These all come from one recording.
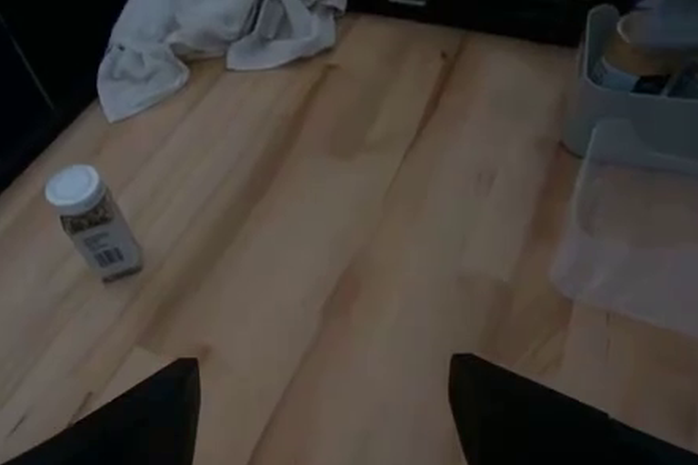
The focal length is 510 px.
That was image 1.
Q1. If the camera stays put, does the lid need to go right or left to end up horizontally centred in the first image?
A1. right

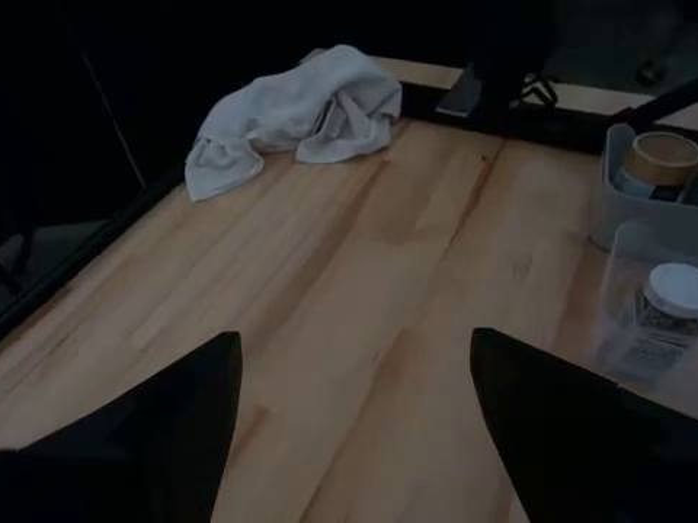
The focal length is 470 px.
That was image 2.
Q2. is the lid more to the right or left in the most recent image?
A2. right

